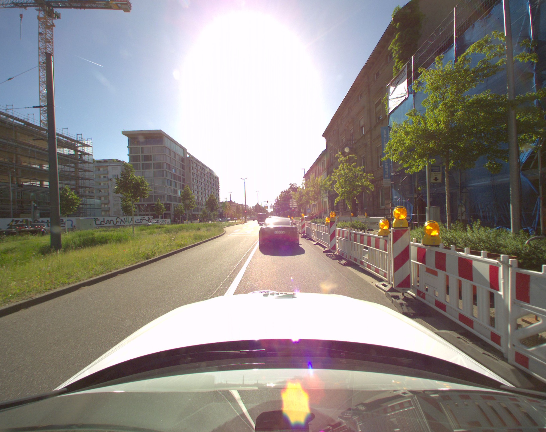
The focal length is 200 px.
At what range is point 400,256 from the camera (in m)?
3.58

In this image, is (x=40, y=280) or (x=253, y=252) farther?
(x=253, y=252)

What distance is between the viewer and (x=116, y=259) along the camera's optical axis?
616cm

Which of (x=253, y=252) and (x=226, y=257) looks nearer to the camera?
(x=226, y=257)

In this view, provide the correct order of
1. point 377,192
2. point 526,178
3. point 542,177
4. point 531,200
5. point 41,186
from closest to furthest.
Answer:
point 526,178, point 542,177, point 531,200, point 377,192, point 41,186

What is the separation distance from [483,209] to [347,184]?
8.15 meters

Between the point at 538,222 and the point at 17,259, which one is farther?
the point at 538,222

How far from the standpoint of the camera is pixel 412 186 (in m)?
11.7

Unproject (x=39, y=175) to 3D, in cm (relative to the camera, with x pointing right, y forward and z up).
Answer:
(-4964, 4278, 807)

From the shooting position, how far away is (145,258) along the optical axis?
281 inches

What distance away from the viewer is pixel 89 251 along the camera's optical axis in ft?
26.4

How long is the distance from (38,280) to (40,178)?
208 feet

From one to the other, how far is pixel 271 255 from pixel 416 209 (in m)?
11.5

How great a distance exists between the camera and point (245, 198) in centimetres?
5817

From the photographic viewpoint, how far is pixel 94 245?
35.0 feet

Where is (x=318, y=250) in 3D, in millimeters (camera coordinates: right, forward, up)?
(1770, 8652, -1483)

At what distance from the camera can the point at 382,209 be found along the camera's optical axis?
58.6 ft

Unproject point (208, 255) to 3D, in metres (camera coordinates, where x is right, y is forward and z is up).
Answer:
(-2.69, 8.08, -1.59)

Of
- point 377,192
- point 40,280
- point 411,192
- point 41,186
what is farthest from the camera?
point 41,186

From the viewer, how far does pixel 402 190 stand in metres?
12.6

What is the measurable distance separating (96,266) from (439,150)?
11451 millimetres

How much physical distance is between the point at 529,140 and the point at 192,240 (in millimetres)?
14219

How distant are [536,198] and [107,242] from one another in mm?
18611
